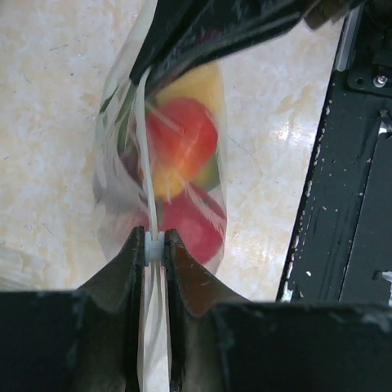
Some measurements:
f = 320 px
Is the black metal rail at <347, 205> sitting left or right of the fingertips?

The black metal rail at <347, 205> is positioned to the gripper's right.

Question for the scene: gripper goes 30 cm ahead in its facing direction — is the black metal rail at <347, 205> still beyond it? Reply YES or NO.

NO.

